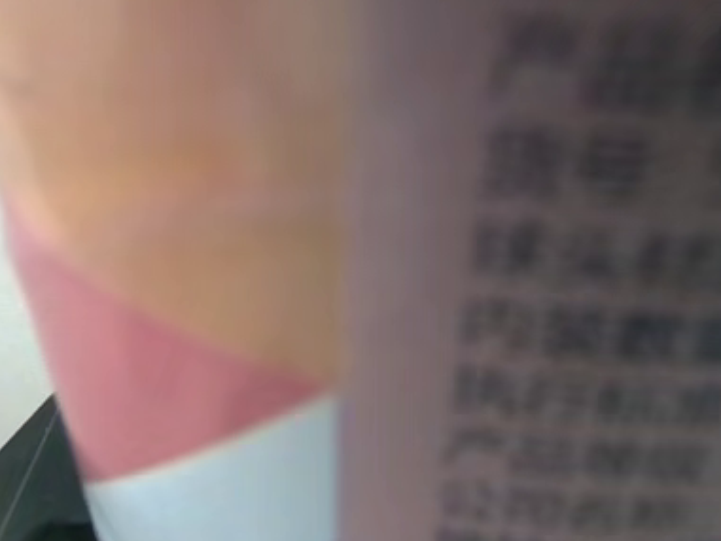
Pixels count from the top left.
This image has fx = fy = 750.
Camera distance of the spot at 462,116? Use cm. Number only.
5

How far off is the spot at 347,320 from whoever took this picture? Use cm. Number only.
5

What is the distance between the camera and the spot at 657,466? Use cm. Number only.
5

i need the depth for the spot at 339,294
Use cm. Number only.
5

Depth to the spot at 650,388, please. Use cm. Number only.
5

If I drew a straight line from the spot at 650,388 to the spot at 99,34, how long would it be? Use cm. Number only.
5

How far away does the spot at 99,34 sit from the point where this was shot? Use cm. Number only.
6

